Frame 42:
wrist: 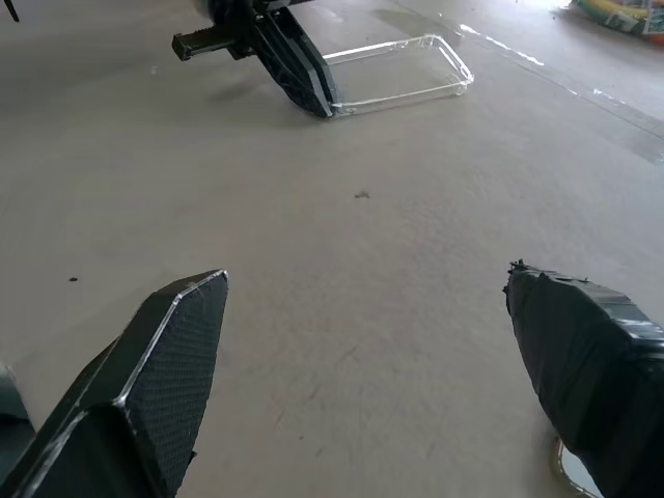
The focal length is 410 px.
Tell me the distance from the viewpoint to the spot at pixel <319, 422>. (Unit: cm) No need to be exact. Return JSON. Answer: {"value_cm": 15}
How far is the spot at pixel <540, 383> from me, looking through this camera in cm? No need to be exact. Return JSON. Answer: {"value_cm": 8}
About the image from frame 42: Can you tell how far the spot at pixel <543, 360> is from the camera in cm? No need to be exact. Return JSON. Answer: {"value_cm": 8}
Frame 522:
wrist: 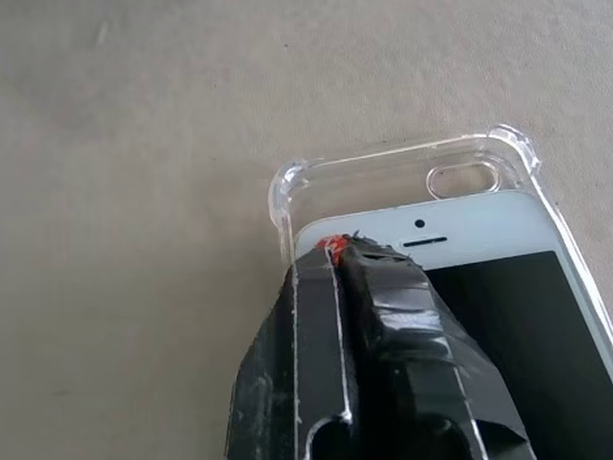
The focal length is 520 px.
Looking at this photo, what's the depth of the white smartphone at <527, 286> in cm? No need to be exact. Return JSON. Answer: {"value_cm": 10}
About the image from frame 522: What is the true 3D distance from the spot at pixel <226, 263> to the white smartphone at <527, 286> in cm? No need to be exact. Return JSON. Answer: {"value_cm": 6}
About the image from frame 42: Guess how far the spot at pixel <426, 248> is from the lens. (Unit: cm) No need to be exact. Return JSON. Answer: {"value_cm": 21}
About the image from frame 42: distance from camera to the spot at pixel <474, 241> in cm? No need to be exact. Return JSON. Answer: {"value_cm": 21}
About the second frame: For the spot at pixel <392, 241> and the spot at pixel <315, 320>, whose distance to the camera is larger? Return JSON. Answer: {"value": "spot at pixel <392, 241>"}
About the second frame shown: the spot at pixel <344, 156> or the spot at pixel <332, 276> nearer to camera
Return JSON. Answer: {"value": "spot at pixel <332, 276>"}
